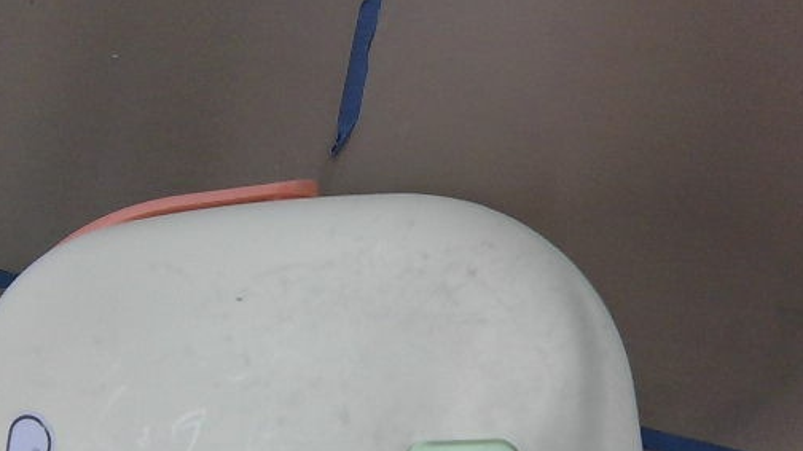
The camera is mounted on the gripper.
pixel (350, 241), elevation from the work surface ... 0.181 meters
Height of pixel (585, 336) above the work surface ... 0.173 meters
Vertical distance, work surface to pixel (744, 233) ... 0.000 meters
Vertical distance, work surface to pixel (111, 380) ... 0.189 meters
